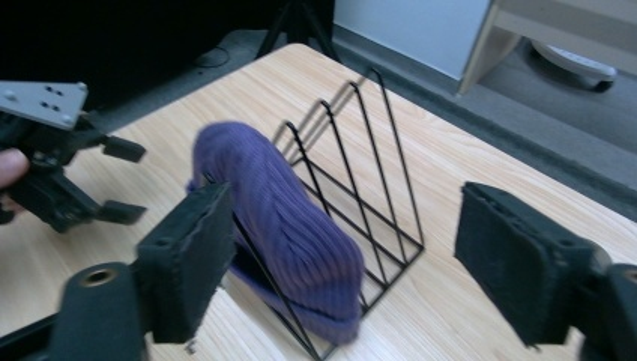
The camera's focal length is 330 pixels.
Which object has the greater depth, the hat at <277, 218> or pixel <122, 280>?
hat at <277, 218>
Which object has the greater depth, pixel <36, 95> or pixel <169, 125>?
pixel <169, 125>
Which object has the greater depth, pixel <23, 208> or pixel <601, 248>?
pixel <601, 248>
Which object has the greater depth, pixel <293, 235> or pixel <242, 53>?
pixel <242, 53>
Quick check: how far is the hat at <277, 218> from pixel <242, 53>? Answer in inches.
67.6
I need the actual distance from pixel <122, 280> to pixel <293, 235>, not the on-screen one. Answer in inches.
5.5
